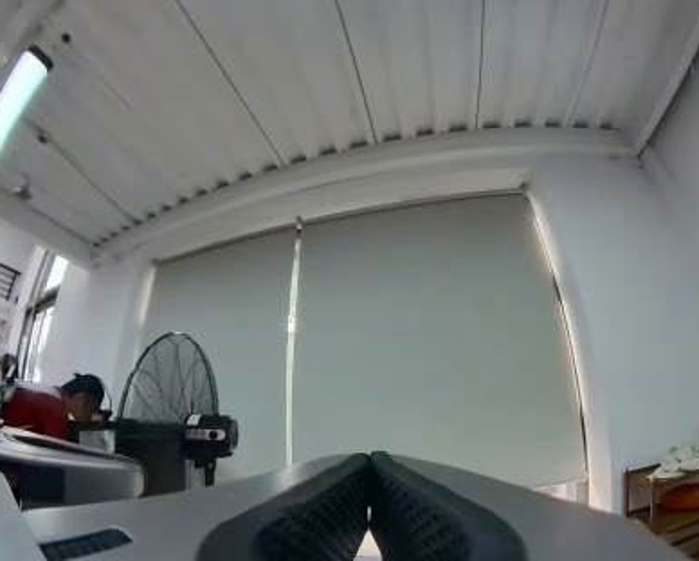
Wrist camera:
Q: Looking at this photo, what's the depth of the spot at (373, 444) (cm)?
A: It's 151.9 cm away.
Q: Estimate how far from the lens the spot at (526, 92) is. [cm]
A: It's roughly 164.3 cm from the lens.
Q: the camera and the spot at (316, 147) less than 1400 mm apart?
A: no
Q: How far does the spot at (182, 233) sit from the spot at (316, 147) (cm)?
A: About 169.4 cm apart.
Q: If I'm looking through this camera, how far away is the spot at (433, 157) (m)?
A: 2.032 m from the camera.
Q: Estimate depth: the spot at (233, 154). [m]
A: It's about 2.228 m away.
